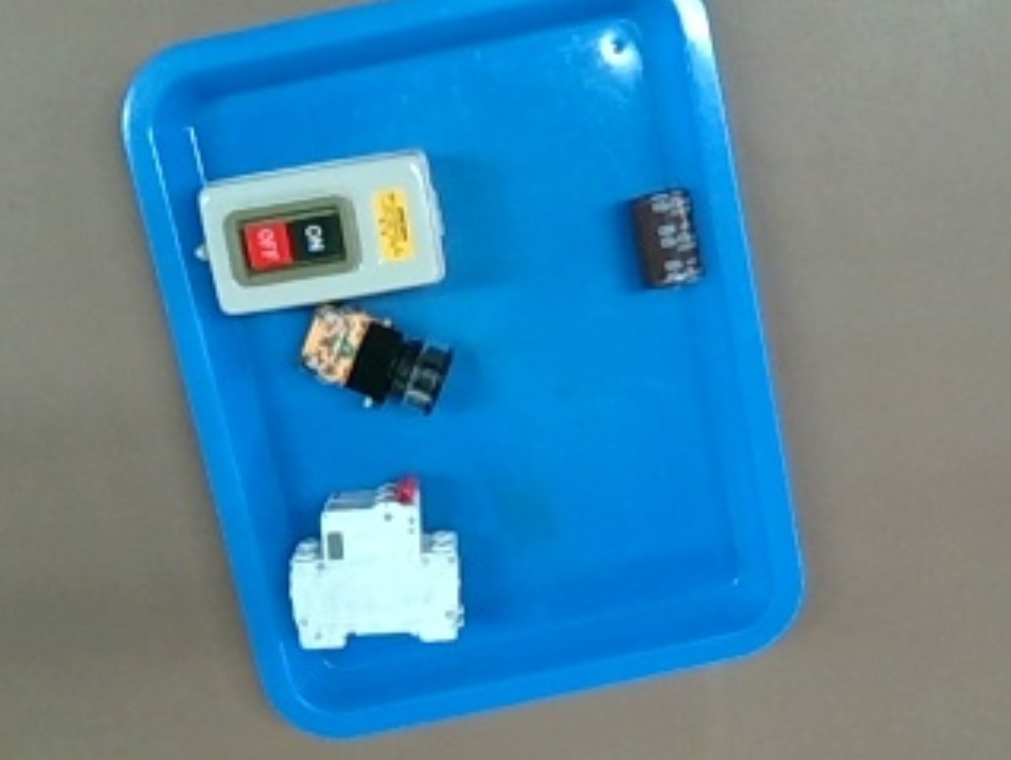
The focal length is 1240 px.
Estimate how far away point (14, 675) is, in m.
0.616
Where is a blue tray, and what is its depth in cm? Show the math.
Location: (599, 456)
Edges: (191, 407), (751, 288)
Size in pixels = √((751 - 191)² + (407 - 288)²) = 573 px
Real size ≈ 26.2 cm
Distance = focal length × real size / size in pixels = 1240 × 26.2 / 573 = 56.7 cm
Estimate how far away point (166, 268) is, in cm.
55.5
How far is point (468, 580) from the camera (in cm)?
61.4
